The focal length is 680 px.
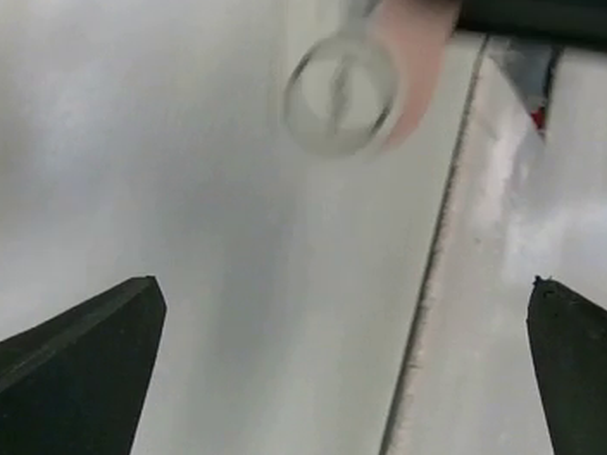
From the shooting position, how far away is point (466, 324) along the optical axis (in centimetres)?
44.7

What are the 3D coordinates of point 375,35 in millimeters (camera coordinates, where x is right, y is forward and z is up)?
(14, 134, 38)

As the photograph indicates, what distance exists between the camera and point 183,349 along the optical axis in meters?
0.27

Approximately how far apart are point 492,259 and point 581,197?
0.21m

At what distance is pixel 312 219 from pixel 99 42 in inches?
5.16

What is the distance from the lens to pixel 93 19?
0.23 metres

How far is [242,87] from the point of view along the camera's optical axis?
0.28 metres

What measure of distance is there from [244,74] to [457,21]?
159 mm

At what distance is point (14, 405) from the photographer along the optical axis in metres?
0.10

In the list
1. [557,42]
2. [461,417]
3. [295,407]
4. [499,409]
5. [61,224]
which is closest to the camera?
[557,42]

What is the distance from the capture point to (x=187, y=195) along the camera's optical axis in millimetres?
265

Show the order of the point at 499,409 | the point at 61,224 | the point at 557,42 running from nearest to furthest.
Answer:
the point at 557,42 → the point at 61,224 → the point at 499,409

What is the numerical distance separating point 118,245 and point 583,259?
52.1cm

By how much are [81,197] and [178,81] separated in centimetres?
5.9

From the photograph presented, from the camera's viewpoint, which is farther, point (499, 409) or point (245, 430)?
point (499, 409)

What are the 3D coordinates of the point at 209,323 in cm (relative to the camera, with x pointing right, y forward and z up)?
(-3.7, 27.7, -3.8)

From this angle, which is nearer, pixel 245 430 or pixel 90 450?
pixel 90 450

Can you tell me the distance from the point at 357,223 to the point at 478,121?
0.15 meters

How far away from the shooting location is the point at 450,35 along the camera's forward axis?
0.455 feet

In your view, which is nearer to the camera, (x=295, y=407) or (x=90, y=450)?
(x=90, y=450)

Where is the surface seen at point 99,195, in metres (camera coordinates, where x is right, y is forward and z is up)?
(-0.069, 0.236, 0.011)

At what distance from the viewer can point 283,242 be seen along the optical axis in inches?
12.16

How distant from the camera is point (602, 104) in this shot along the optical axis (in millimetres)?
669
